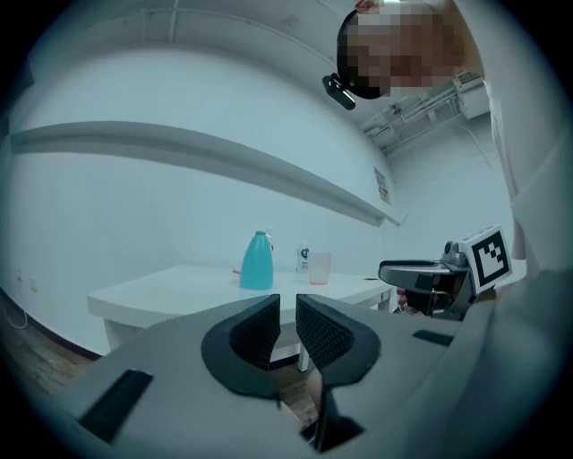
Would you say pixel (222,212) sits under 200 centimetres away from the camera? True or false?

true

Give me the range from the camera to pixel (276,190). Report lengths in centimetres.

around 94.8 centimetres

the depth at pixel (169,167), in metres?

around 0.602 metres

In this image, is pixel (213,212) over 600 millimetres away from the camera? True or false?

true

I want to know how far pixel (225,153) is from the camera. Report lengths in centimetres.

around 76.5 centimetres

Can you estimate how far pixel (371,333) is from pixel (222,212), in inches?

around 32.2 inches

